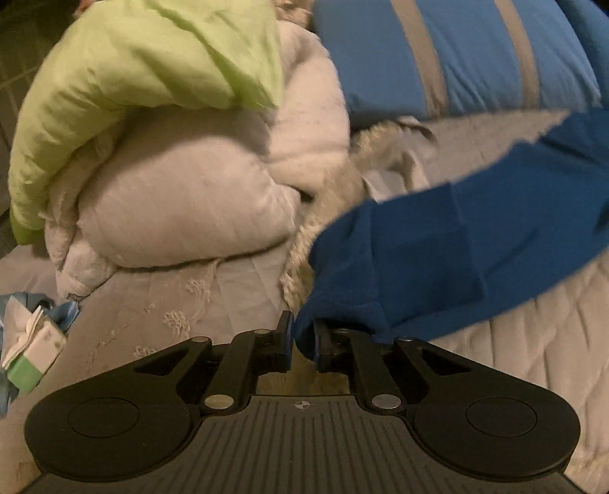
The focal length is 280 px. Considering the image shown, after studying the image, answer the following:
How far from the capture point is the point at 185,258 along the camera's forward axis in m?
0.32

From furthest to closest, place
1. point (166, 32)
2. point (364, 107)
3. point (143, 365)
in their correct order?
point (364, 107)
point (166, 32)
point (143, 365)

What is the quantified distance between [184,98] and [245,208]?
0.12 m

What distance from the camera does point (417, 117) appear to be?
0.46m

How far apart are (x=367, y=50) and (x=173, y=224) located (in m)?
0.43

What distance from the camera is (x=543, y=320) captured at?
0.416ft

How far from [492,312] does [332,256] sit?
10.7 cm

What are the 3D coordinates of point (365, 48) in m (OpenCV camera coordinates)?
(0.117, -0.372, 0.405)

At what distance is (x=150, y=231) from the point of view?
0.29 metres

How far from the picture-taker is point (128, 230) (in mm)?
297

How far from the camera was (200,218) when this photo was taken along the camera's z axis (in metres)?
0.27

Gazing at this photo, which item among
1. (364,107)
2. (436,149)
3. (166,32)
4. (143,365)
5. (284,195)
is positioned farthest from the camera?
(364,107)

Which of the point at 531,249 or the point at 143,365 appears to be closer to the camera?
the point at 143,365

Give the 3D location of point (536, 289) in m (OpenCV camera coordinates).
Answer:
(0.155, 0.022, 0.141)

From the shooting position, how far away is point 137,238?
30.0 centimetres

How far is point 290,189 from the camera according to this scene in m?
0.35

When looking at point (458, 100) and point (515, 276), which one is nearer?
point (515, 276)

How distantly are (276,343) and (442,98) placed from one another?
1.702 feet

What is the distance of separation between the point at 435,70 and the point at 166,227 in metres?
0.49

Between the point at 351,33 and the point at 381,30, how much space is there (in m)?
0.06

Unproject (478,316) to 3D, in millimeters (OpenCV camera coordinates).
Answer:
(107, 37, 147)

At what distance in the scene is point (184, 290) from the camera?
0.31m

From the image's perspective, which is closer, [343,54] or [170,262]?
[170,262]
